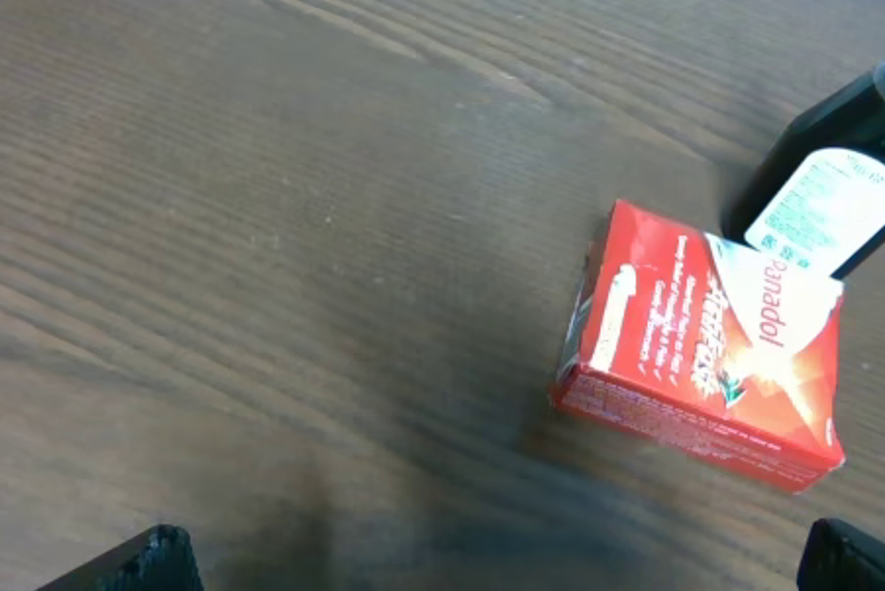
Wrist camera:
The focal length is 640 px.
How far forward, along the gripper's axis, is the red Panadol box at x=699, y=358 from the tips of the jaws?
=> Around 10.1 cm to go.
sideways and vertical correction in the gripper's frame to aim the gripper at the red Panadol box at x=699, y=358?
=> Move the gripper 6.7 cm to the right and 2.1 cm down.
